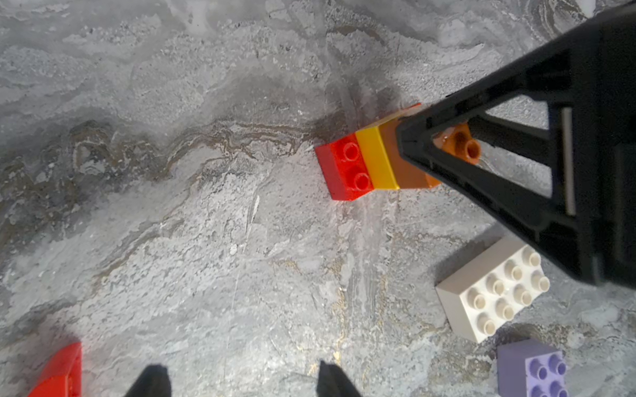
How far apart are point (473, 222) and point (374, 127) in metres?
0.114

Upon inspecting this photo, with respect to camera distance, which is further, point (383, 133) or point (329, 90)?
point (329, 90)

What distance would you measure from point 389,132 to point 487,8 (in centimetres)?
14.3

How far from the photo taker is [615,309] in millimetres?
322

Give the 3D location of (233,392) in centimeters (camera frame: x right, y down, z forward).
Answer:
(-4.6, 9.7, 18.8)

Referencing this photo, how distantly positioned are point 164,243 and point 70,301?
0.050 meters

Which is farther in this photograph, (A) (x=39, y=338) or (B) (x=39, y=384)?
(A) (x=39, y=338)

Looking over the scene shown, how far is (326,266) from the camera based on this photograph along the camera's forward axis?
212 millimetres

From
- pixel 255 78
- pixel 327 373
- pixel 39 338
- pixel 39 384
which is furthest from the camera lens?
pixel 255 78

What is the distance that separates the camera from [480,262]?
252mm

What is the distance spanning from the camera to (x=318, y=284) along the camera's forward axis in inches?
8.25

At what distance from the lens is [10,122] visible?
0.136m

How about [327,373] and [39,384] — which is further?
[39,384]

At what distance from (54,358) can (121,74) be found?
13.0 centimetres

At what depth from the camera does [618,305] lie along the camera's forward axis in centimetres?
32.4

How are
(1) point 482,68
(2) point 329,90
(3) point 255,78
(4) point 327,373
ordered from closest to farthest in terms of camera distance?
(4) point 327,373, (3) point 255,78, (2) point 329,90, (1) point 482,68

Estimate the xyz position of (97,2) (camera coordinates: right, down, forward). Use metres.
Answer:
(-0.107, -0.090, 0.153)

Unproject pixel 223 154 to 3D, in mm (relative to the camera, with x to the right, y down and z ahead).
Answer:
(-51, -23, 183)

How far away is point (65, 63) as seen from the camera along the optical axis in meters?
0.146

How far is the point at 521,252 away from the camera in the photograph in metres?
0.252

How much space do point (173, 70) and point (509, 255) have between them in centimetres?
22.4

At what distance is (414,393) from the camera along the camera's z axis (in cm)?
24.0

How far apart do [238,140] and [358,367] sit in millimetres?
144
